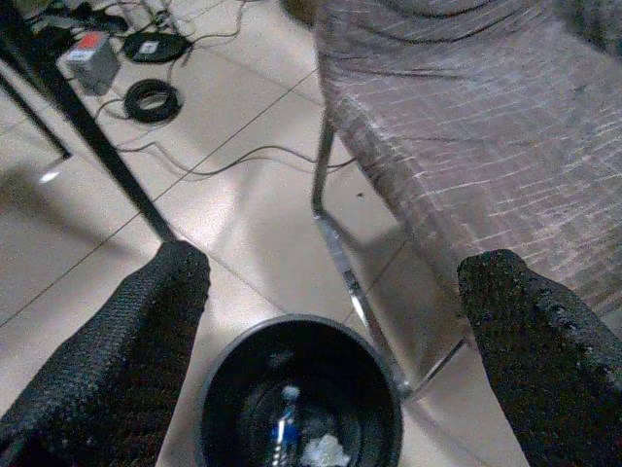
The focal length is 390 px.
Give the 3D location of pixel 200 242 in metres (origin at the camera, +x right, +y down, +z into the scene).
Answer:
(-0.240, 0.027, 0.860)

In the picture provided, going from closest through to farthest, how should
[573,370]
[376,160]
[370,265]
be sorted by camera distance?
[573,370], [376,160], [370,265]

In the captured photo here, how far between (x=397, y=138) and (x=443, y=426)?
485mm

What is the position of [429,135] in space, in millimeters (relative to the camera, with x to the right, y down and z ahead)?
(140, -112, 465)

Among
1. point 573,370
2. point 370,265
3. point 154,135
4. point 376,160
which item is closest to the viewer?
point 573,370

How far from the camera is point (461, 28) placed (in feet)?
1.81

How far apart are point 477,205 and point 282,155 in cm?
64.0

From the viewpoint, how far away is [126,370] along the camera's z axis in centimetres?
6.0

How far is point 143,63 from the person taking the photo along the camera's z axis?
1181mm

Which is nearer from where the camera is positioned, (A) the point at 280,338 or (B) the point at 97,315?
(B) the point at 97,315

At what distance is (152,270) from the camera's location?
0.260ft

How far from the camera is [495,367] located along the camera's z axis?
4.06 inches

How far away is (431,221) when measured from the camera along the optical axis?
0.40 meters

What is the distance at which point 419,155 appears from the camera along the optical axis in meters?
0.45

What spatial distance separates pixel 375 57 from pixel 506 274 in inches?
20.46

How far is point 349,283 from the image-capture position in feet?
2.60

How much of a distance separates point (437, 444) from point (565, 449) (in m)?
0.67

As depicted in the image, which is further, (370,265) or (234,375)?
(370,265)

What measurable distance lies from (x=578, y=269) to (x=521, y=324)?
356 mm

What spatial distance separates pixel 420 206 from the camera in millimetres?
416

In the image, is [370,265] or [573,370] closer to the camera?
[573,370]

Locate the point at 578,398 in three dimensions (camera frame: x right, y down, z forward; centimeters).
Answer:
(4.2, 2.6, 6.2)

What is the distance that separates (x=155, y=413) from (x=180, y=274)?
2.6 cm
